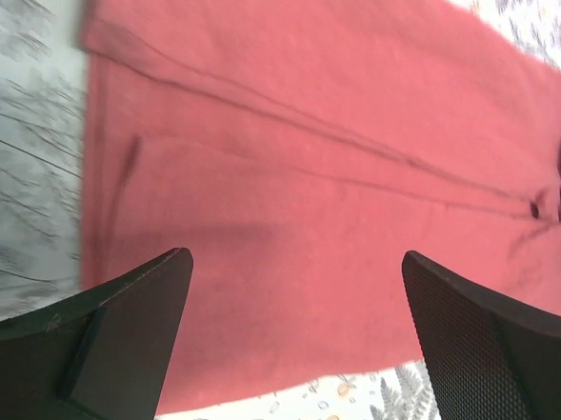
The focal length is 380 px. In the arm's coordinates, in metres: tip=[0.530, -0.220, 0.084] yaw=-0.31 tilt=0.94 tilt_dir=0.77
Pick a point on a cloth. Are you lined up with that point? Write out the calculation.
Cloth: at (301, 132)
Where the gripper would land, going straight down: (232, 236)
Offset right in the picture ≈ 0.043 m
Offset up in the picture ≈ 0.058 m
Picture right, in the arm's axes = (cos(yaw), sin(yaw)) = (cos(-0.31), sin(-0.31)) = (0.952, -0.305)
Picture up, in the arm's axes = (-sin(yaw), cos(yaw)) = (0.305, 0.952)
Move = offset right · picture right + offset up · picture up = 0.043 · (0.952, -0.305) + 0.058 · (0.305, 0.952) = (0.059, 0.042) m
Target = tip + move = (0.530, -0.220) + (0.059, 0.042) = (0.589, -0.178) m
Distance to move = √(0.059² + 0.042²) = 0.072 m
Lined up (within 0.02 m)? 0.072 ≥ 0.02, so no
